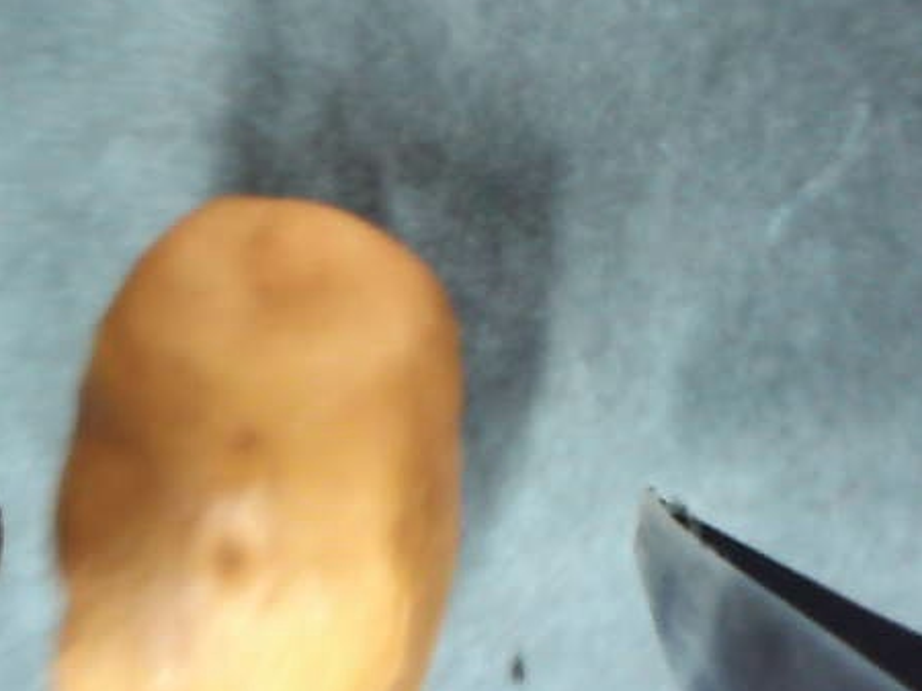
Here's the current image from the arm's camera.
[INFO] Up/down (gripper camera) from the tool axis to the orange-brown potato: up
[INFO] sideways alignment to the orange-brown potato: left: 1 centimetre
